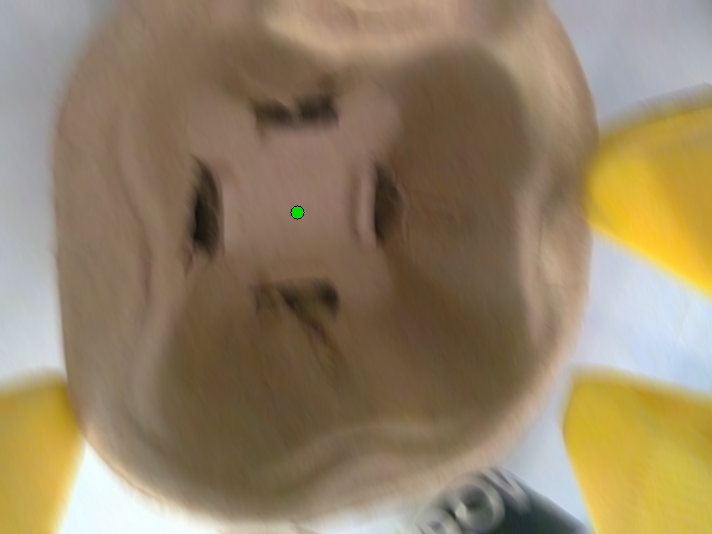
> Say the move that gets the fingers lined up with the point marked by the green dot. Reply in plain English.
To aim the arm at the point marked by the green dot, jog it 0.005 m to the left and 0.009 m up.
